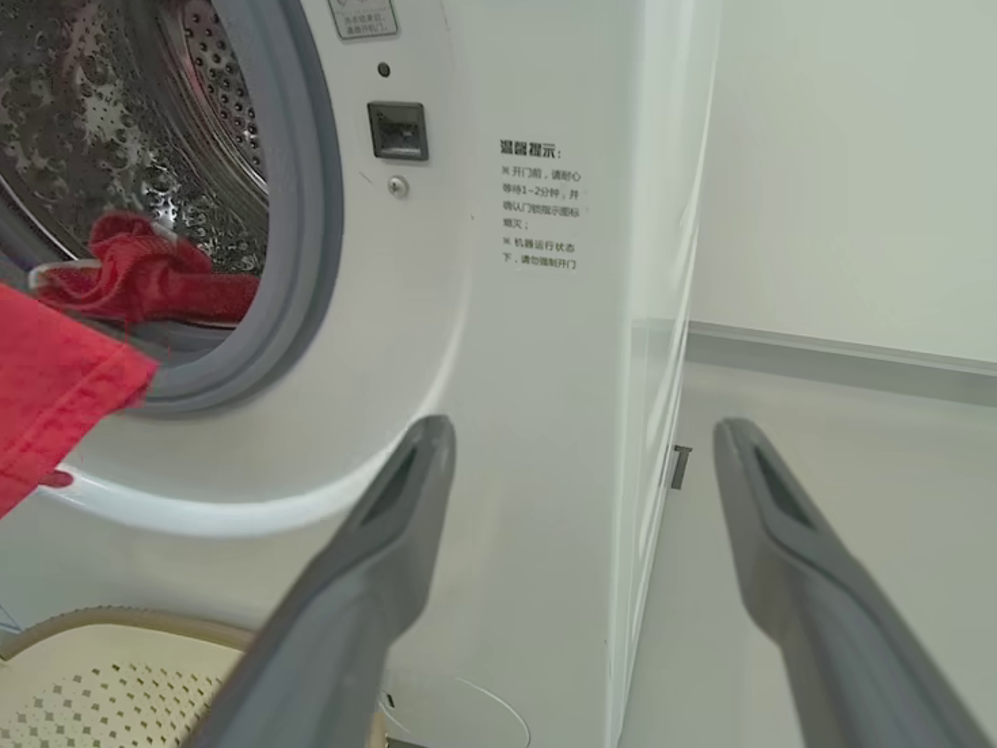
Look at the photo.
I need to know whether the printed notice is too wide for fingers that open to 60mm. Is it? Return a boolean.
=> False
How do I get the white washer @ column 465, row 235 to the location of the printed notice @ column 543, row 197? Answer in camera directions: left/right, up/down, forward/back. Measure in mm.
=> Right 29mm; up 9mm; back 21mm
